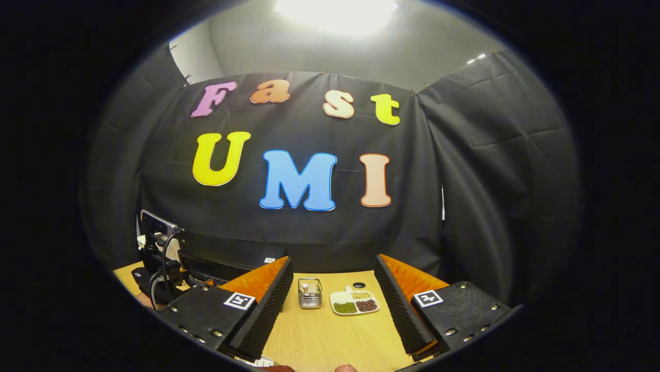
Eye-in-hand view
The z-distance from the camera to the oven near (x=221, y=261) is 34.1 cm.
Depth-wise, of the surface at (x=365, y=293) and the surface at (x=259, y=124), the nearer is the surface at (x=365, y=293).
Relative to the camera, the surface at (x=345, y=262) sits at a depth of 69.8 cm.
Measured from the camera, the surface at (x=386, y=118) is 85.1 cm away.
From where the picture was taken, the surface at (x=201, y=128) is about 64.2 cm away.
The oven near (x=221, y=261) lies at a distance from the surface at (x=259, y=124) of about 70.3 cm.
